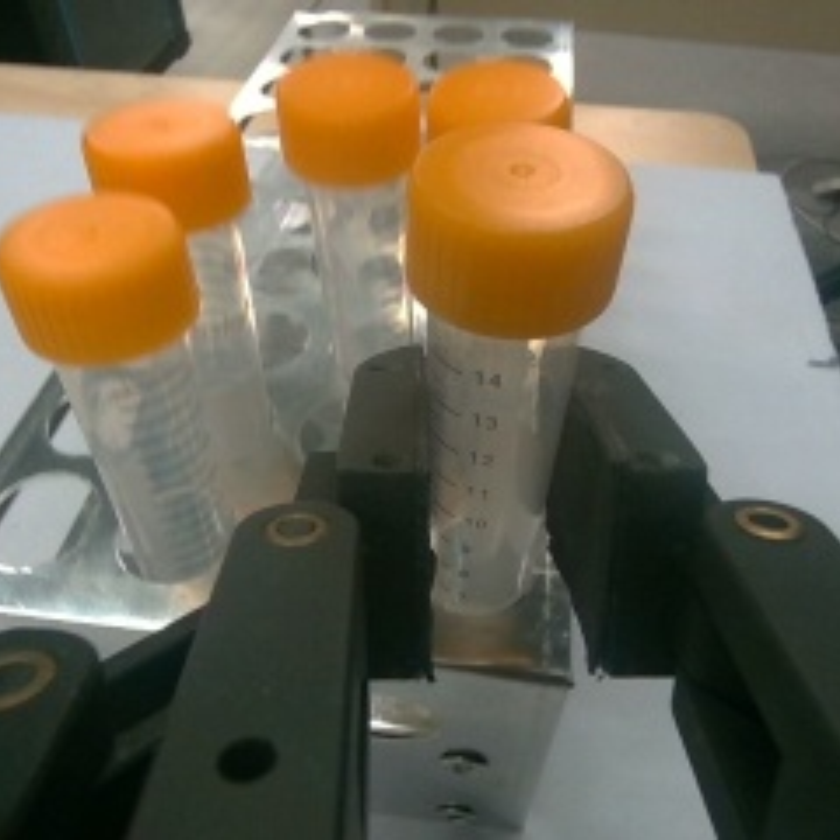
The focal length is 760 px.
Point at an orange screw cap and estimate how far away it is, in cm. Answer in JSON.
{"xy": [162, 145], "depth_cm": 9.7}
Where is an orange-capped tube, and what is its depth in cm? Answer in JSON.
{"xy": [533, 243], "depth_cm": 6.0}
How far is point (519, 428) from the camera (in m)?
0.079
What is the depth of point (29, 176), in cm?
33.6
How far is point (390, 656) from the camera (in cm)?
8.3
